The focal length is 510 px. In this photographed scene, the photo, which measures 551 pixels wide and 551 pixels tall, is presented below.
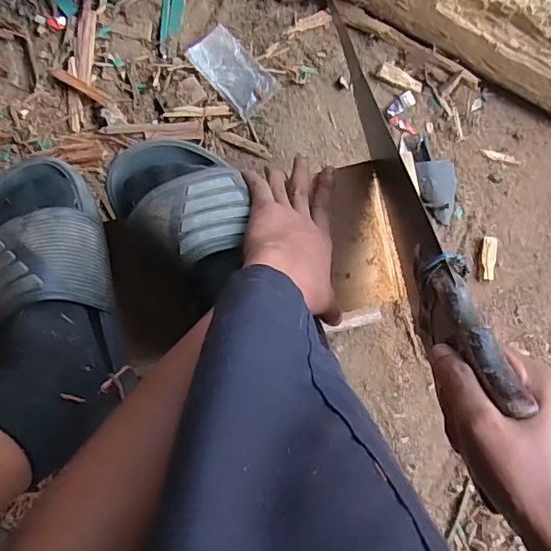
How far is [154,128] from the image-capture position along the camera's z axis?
0.559m

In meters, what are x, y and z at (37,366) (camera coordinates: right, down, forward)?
(-0.159, 0.061, 0.339)

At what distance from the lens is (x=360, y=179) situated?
456mm

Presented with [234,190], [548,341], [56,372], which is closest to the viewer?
[56,372]

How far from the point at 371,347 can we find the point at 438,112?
272 millimetres

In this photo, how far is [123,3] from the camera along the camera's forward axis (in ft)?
1.906

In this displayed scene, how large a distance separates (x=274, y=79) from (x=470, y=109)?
0.727ft

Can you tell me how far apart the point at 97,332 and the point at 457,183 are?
15.85 inches

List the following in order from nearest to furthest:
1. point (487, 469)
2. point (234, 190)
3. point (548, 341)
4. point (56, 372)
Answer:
1. point (487, 469)
2. point (56, 372)
3. point (234, 190)
4. point (548, 341)

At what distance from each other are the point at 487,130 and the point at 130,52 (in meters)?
0.411

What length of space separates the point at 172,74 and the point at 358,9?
21.9cm

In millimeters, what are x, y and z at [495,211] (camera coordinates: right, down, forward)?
(240, -70, 553)

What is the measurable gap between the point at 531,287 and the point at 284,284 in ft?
1.335

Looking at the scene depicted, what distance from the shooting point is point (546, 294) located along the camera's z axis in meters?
0.541

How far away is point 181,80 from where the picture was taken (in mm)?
558

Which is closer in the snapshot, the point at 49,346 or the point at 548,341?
the point at 49,346

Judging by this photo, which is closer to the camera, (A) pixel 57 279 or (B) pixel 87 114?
(A) pixel 57 279

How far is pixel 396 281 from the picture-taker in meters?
0.455

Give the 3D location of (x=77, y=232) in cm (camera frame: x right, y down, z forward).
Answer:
(-15.8, -3.5, 40.6)

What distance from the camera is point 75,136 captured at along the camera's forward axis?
55.9cm

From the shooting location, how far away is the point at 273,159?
55.9 cm

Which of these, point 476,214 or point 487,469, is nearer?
point 487,469

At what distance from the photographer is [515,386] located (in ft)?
0.911
